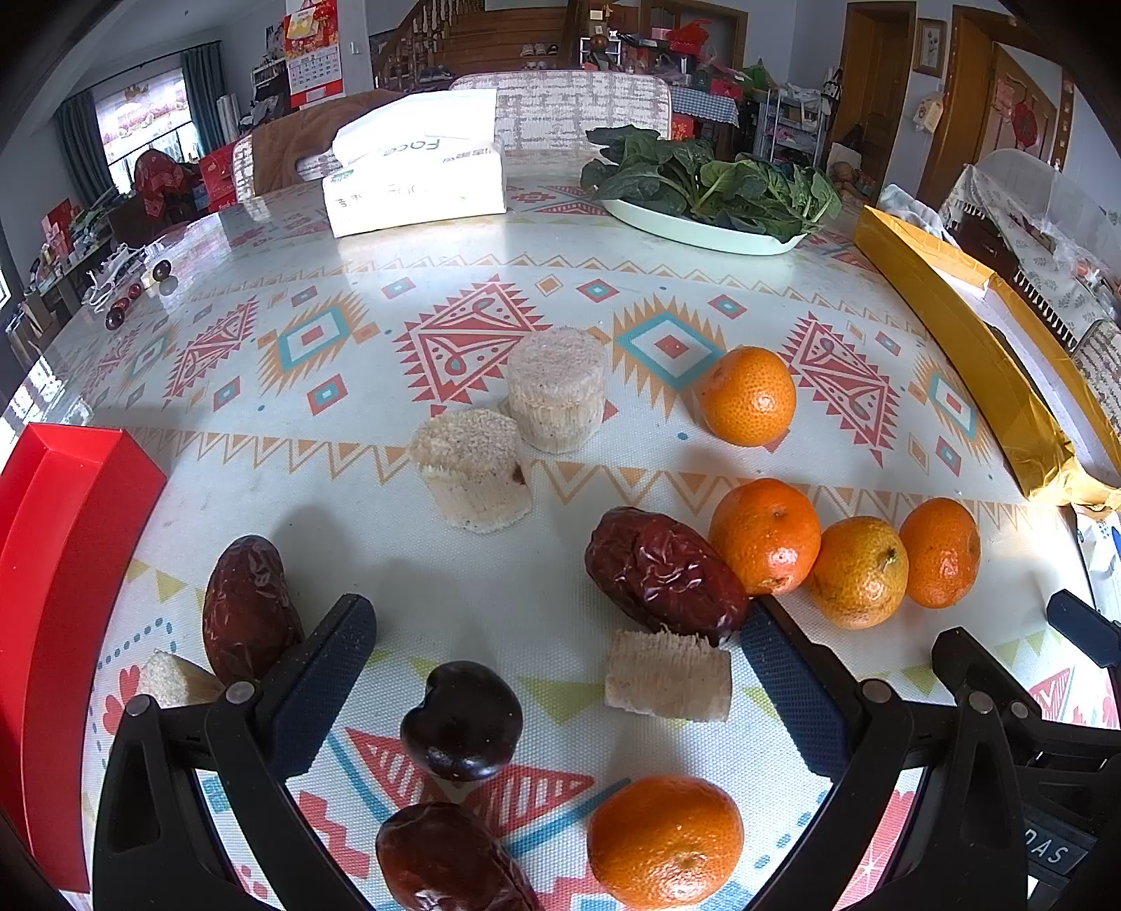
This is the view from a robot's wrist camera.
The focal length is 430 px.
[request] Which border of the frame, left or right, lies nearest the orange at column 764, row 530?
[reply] Right.
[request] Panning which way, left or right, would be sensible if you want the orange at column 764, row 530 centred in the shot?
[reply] Right.
